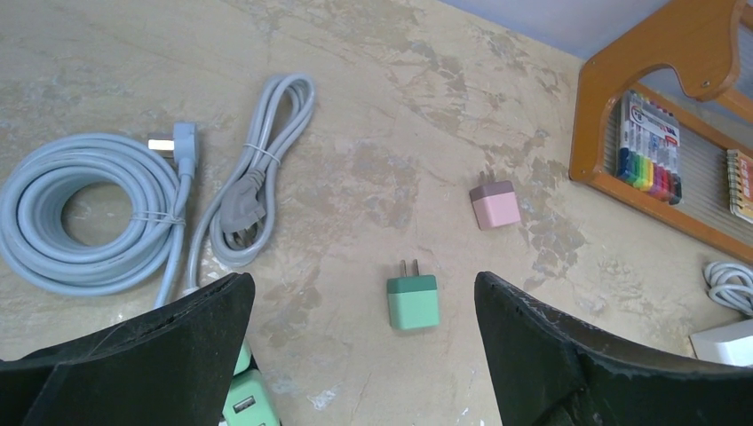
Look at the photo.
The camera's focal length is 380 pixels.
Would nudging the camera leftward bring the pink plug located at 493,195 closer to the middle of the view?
no
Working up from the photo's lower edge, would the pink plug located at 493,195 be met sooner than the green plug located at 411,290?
no
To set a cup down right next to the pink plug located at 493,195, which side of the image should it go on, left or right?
right
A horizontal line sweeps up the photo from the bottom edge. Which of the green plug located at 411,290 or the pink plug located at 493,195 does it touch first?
the green plug
